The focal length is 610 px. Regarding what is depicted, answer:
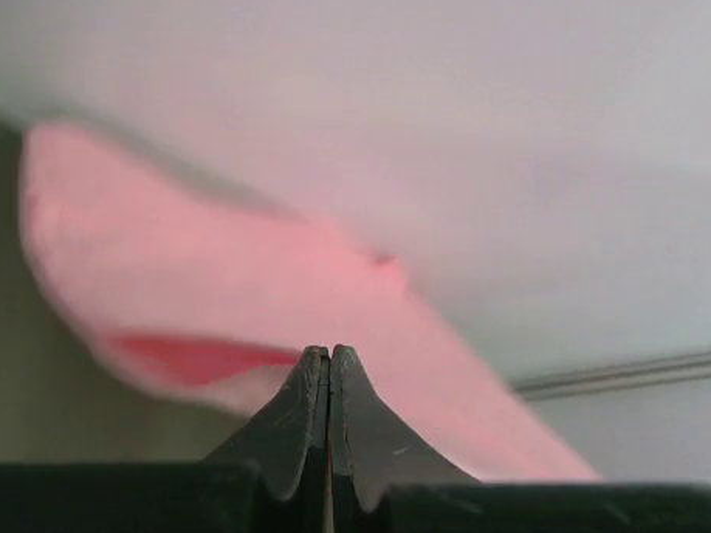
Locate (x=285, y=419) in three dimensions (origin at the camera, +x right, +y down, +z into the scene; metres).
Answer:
(-0.011, 0.024, 0.095)

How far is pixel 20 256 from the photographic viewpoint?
47.3 cm

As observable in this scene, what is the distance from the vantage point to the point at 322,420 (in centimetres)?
9.6

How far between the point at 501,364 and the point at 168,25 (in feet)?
2.53

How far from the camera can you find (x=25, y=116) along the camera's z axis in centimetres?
50.4

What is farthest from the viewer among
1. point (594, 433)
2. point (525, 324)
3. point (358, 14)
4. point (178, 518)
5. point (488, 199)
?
point (594, 433)

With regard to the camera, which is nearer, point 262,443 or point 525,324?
point 262,443

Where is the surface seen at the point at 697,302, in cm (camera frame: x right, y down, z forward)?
(41.8, 4.5, 75.5)

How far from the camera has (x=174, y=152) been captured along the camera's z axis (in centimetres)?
54.5

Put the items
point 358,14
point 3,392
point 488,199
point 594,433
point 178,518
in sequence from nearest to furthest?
point 178,518 → point 358,14 → point 3,392 → point 488,199 → point 594,433

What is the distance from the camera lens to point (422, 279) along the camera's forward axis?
2.448ft

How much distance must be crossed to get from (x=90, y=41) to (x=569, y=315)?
653mm

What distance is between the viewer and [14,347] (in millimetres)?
450

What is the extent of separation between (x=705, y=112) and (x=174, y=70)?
402 millimetres

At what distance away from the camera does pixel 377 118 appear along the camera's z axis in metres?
0.49

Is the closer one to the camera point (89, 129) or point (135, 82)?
point (135, 82)

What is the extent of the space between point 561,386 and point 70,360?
790 mm

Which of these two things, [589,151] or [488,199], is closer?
[589,151]

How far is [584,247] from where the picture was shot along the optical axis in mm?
654

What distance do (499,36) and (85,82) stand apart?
31.6 cm

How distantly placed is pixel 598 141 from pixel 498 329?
1.381 feet

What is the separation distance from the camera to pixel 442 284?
75.7cm

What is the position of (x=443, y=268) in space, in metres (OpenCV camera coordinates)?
(0.103, 0.003, 0.718)
